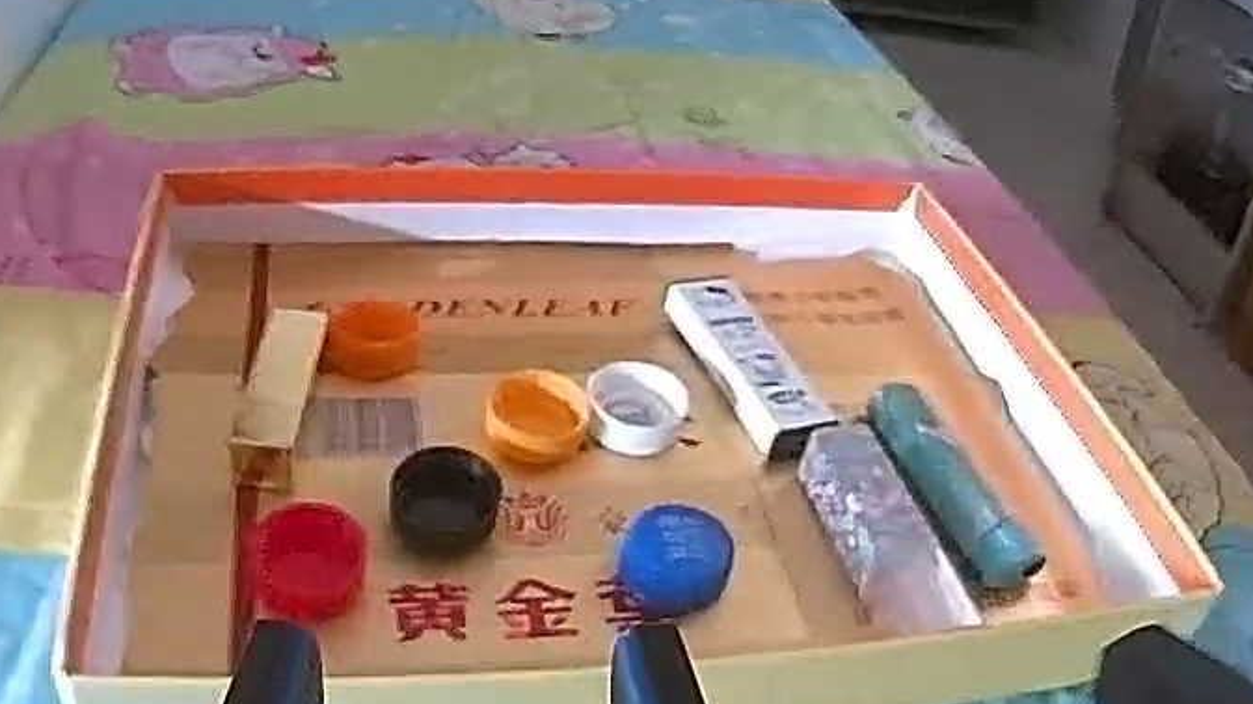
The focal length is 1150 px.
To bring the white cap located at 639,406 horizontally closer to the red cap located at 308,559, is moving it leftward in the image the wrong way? no
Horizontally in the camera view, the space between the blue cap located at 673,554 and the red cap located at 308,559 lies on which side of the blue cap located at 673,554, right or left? left
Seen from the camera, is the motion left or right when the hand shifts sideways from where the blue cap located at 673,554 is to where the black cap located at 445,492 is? left
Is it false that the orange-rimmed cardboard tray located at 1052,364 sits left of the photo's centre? yes
